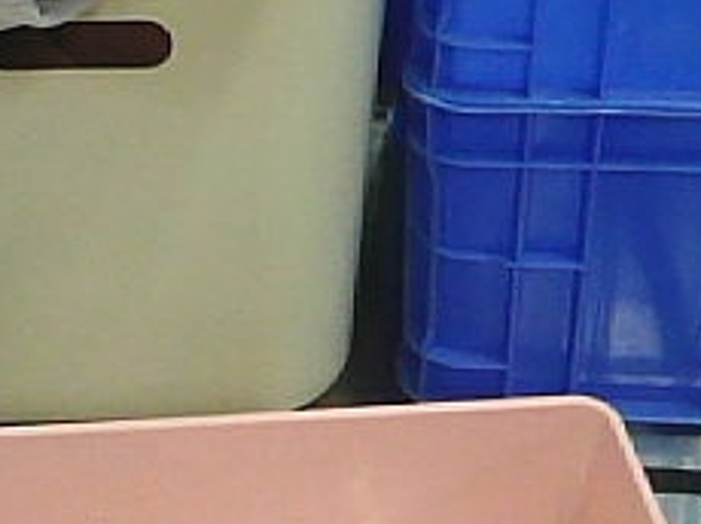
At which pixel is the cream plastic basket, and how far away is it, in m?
(147, 196), 0.626 m
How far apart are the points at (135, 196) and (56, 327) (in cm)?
7.5
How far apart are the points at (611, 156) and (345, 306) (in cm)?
13.7
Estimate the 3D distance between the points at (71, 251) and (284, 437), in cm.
14.8
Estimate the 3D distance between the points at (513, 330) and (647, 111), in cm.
12.3
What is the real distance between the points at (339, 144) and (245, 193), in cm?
4.5
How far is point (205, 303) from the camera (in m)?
0.65
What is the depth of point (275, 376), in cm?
67.2
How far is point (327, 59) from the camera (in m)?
0.60
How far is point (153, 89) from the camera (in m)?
0.60
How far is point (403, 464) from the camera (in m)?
0.54
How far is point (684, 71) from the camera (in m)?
0.61
